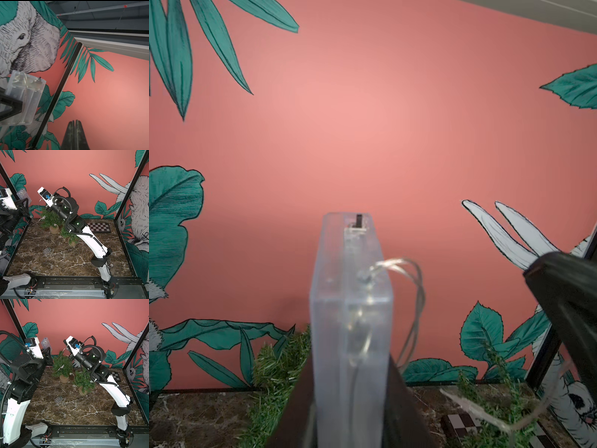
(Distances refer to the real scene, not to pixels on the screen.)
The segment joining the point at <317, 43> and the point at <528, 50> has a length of 470 millimetres.
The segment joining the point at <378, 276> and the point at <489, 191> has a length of 692 millimetres.
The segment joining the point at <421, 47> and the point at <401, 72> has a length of 60 millimetres.
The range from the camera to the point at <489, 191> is 681 millimetres.
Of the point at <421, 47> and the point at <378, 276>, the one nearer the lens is the point at <378, 276>.
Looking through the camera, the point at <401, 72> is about 527 millimetres away.
